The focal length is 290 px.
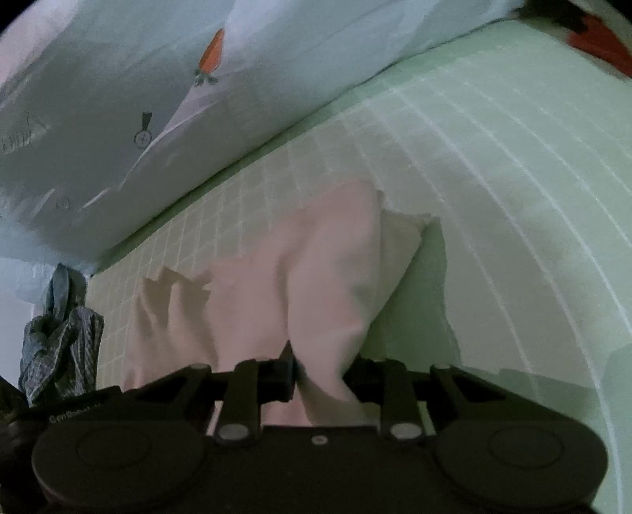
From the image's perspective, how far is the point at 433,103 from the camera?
25.7cm

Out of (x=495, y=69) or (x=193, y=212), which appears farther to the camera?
(x=193, y=212)

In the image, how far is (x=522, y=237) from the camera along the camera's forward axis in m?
0.161

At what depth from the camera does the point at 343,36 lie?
25.2 cm

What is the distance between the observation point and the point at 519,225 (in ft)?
0.542

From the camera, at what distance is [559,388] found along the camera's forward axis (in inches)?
4.49

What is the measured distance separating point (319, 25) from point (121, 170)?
31.3cm

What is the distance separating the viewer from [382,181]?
24.0 centimetres

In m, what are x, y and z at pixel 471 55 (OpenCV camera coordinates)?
(0.192, -0.287, 0.268)

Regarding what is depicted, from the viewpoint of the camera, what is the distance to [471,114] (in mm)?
227

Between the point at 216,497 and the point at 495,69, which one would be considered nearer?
the point at 216,497

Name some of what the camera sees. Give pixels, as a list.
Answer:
- crumpled blue-grey checked garment (59, 332)

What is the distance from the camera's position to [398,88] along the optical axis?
296 mm

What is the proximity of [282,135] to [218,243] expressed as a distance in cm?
17.1

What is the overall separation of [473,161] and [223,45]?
27.2cm

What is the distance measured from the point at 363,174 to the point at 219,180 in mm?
231

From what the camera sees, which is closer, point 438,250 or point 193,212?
point 438,250

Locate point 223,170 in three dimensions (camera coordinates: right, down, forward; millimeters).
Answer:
(-148, -156, 397)
